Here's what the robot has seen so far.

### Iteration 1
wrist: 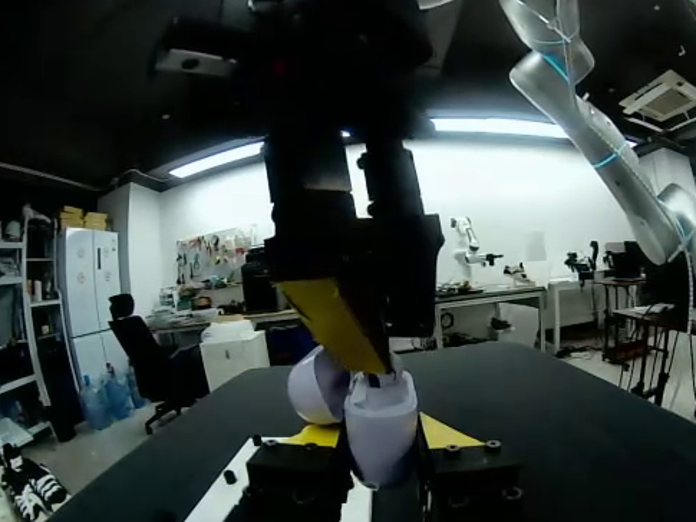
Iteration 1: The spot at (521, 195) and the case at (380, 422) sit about 3.57 meters from each other.

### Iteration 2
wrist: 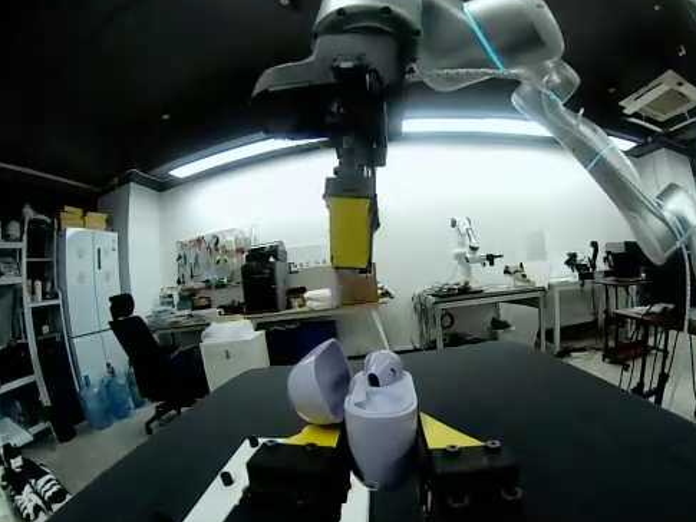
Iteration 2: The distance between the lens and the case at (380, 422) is 0.08 meters.
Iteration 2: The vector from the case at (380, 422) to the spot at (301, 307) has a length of 2.67 meters.

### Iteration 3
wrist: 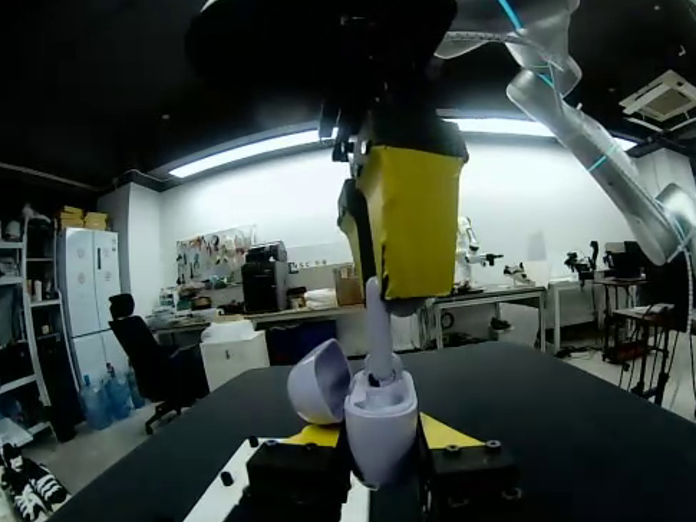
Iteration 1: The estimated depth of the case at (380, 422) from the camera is 0.09 meters.

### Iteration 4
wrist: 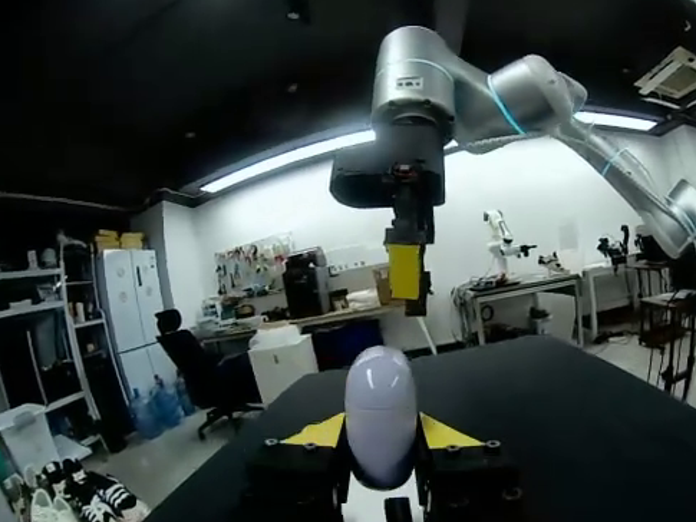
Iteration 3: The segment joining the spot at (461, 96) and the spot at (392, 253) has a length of 3.45 meters.
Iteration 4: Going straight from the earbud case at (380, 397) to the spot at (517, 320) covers 3.26 meters.
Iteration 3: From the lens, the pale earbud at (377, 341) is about 0.09 meters away.
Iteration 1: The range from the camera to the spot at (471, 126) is 2.80 meters.
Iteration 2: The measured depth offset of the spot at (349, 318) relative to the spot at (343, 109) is 2.91 meters.
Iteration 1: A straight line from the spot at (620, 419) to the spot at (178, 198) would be 4.36 meters long.
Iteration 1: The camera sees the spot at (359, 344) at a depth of 0.09 meters.
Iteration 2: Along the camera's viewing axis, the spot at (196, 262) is 3.39 meters out.
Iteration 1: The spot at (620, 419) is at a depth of 0.20 meters.
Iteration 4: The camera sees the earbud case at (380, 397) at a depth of 0.08 meters.
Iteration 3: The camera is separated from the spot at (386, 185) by 0.07 meters.
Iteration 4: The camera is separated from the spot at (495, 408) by 0.37 meters.
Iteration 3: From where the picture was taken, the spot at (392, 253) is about 0.07 meters away.
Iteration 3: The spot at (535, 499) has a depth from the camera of 0.15 meters.
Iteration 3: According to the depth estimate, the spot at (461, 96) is 2.77 meters from the camera.
